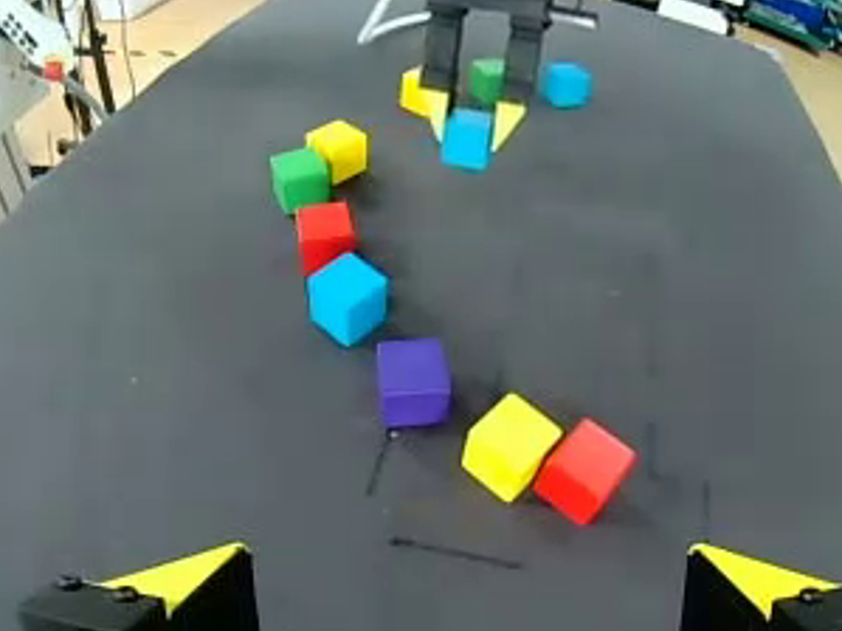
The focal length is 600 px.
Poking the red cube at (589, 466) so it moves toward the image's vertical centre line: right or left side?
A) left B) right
B)
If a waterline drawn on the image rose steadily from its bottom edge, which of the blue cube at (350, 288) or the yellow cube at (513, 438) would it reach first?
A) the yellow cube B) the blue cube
A)
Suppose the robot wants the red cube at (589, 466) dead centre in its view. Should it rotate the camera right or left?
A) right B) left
A)
